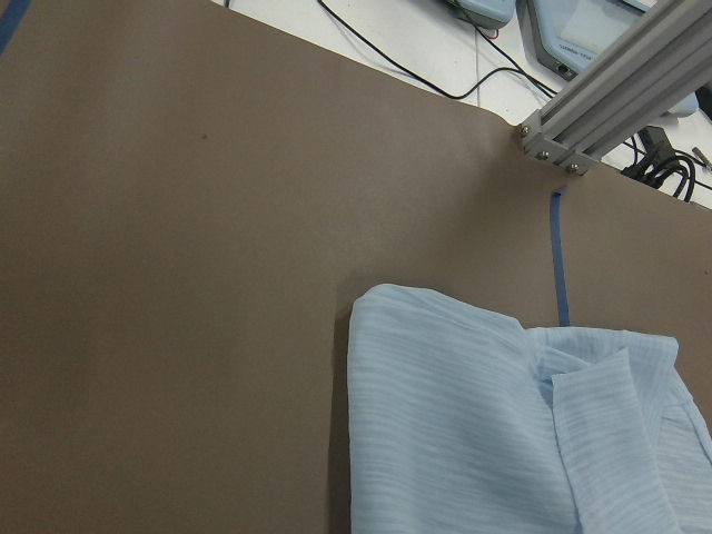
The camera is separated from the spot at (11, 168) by 264 mm.
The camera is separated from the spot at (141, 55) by 324 mm.
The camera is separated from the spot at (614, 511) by 321 mm.
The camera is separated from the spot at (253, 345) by 279 mm.
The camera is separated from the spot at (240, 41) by 362 mm.
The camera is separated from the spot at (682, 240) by 487 mm.
